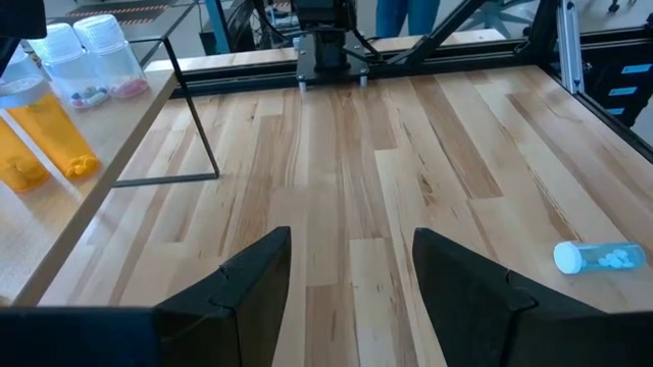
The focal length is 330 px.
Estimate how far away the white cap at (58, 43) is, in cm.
25.8
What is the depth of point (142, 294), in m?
0.313
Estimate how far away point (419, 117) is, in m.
0.484
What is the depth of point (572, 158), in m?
0.395
